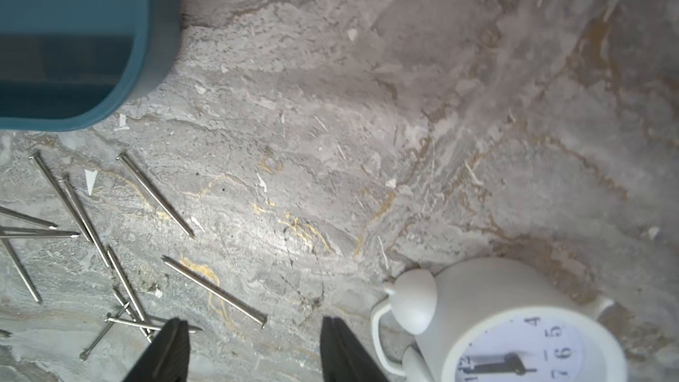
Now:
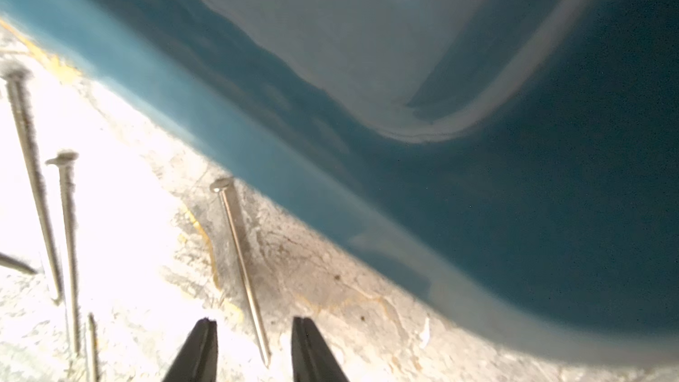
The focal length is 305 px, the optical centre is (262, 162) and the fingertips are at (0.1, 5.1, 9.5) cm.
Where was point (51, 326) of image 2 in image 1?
[96, 257]
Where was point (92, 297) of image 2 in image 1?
[104, 235]
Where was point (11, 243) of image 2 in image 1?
[66, 224]
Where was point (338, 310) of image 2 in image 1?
[209, 191]
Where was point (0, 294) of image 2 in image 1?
[72, 250]
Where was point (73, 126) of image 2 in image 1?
[63, 161]
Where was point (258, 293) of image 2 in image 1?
[168, 200]
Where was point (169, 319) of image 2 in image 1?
[138, 232]
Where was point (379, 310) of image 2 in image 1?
[229, 181]
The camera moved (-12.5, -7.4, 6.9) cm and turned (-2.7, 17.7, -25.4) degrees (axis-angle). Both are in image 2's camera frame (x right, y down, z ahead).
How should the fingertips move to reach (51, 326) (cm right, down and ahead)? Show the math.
In image 1: (96, 257)
Lens distortion: small
With the camera's turn undone = (96, 257) rotated by (2.7, -17.7, 25.4) degrees = (-84, 140)
Parallax in y = 140 - 326 = -186 px
Pixels from centre = 140 - 162 = -22 px
Depth = (focal length * move down - pixels from centre * move ahead) / parallax = (305 * (-7.4) - (-22) * 6.9) / (-186) = (-2257 - (-151.8)) / (-186) = -2105.2 / (-186) = 11.3 cm
Right of the camera: about -7.8 cm
Down from the camera: about 5.7 cm
Offset = (right, down, depth) - fingertips = (-7.8, 5.7, 11.3) - (0.1, 5.1, 9.5) = (-7.9, 0.6, 1.8) cm
Would the fingertips close on that exact spot? no
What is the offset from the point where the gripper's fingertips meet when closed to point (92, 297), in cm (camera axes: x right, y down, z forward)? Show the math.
In image 1: (104, 235)
Lens distortion: small
With the camera's turn undone = (104, 235) rotated by (2.7, -17.7, 25.4) degrees = (-59, 119)
Parallax in y = 119 - 297 = -178 px
Pixels from centre = 119 - 162 = -43 px
Depth = (focal length * move down - pixels from centre * move ahead) / parallax = (305 * (-7.4) - (-43) * 6.9) / (-178) = (-2257 - (-296.7)) / (-178) = -1960.3 / (-178) = 11.0 cm
Right of the camera: about -6.1 cm
Down from the camera: about 4.6 cm
Offset = (right, down, depth) - fingertips = (-6.1, 4.6, 11.0) - (0.1, 5.1, 9.5) = (-6.2, -0.5, 1.5) cm
Would the fingertips close on that exact spot? no
